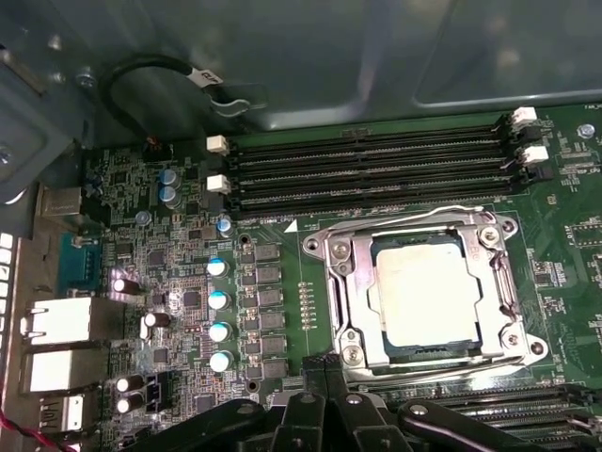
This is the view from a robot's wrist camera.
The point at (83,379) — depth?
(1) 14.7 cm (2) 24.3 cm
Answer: (1)
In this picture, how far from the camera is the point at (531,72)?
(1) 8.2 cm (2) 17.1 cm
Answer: (2)
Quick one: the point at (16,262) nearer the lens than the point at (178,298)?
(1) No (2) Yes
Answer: (2)
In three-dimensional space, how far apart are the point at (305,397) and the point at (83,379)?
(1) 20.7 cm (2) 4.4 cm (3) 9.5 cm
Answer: (3)
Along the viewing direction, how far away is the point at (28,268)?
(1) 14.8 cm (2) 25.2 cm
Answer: (1)
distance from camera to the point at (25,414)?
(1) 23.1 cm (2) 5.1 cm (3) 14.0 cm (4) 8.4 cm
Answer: (3)
